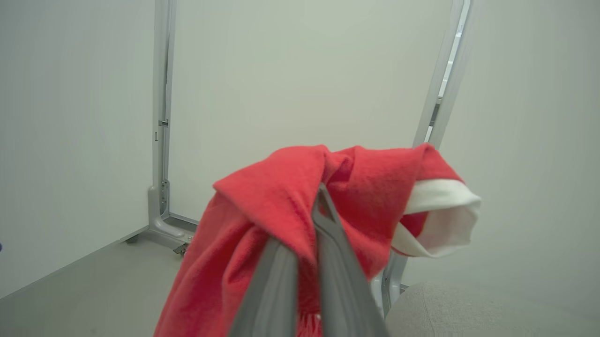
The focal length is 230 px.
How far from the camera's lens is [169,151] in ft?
3.297

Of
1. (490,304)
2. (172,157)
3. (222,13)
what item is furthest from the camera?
(172,157)

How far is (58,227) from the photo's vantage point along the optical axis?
2.012ft

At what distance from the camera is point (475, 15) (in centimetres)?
65.4

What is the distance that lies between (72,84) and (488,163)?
4.010 feet

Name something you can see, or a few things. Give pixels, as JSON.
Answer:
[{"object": "white-trimmed cuff", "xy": [436, 211]}]

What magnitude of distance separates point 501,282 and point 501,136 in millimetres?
504

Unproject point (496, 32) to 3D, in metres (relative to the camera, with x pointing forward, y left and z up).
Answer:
(0.646, -0.583, 0.401)

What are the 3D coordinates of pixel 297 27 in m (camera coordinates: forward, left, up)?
(0.779, 0.002, 0.481)

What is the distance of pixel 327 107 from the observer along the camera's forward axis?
0.810 m

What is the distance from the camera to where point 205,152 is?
963 mm

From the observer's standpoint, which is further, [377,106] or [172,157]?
[172,157]

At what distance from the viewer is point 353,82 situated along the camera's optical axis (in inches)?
30.43

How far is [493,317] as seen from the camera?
1.271ft

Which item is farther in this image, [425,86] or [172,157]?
[172,157]

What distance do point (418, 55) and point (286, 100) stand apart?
456 millimetres

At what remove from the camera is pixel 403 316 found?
0.458 metres

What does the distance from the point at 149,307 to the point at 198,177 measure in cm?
49.8
